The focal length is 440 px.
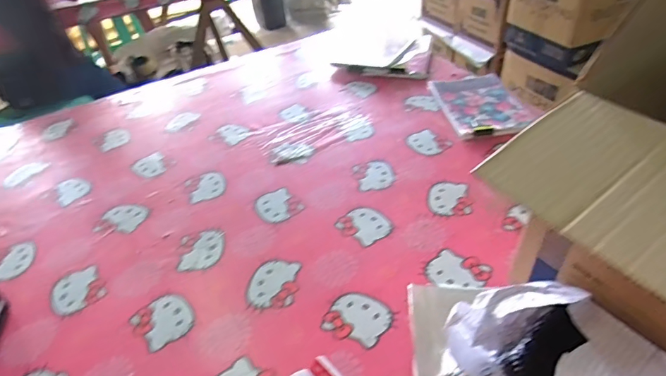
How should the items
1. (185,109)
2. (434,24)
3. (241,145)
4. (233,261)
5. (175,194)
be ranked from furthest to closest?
(434,24), (185,109), (241,145), (175,194), (233,261)

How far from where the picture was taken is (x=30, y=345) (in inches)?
22.58

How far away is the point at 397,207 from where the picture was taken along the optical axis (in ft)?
2.354

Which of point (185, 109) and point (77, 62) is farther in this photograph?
point (77, 62)

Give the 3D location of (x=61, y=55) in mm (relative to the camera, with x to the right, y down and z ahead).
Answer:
(-941, -459, 1521)

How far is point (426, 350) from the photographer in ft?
1.751

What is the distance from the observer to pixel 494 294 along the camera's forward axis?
466mm

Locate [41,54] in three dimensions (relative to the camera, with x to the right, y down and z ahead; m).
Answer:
(-1.003, -0.460, 1.509)

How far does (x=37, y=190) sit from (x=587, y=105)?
0.894 meters

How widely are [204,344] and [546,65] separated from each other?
1.704 m

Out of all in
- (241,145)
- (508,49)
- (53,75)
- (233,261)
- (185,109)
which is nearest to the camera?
(233,261)

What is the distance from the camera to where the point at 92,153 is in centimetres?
91.1

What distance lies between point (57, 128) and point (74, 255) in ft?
1.464

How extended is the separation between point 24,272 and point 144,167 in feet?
0.885

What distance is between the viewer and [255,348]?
1.806 ft

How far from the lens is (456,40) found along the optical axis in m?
2.229

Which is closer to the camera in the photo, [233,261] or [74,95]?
[233,261]

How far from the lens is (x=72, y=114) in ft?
3.483

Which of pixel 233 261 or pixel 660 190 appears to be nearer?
pixel 660 190

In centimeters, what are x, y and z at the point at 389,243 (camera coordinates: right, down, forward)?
(8.6, 8.4, 66.4)

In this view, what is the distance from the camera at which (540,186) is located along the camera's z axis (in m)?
0.320

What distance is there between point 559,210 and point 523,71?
1.762 metres

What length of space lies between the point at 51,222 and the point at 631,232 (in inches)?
32.53
